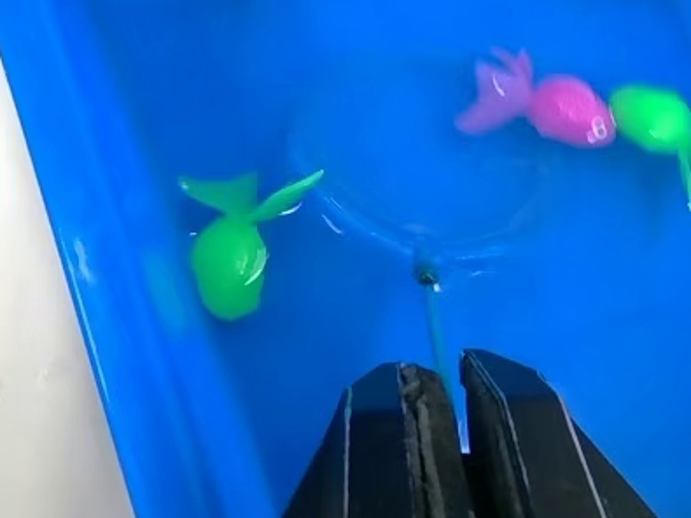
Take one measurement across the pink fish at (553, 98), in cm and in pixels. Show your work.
Actual size: about 3.3 cm
Opposite edges: (478, 90), (605, 105)
Size in pixels = sqrt((605 - 478)^2 + (105 - 90)^2) = 128 px
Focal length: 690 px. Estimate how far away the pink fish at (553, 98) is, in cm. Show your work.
Distance from the camera = focal length * actual size / size in pixels = 690 * 3.3 / 128 = 17.8 cm
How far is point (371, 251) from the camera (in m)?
0.153
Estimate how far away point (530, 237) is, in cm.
16.7
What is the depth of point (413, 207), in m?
0.161
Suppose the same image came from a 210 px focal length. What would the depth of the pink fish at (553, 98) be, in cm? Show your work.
Distance from the camera = focal length * actual size / size in pixels = 210 * 3.3 / 128 = 5.4 cm
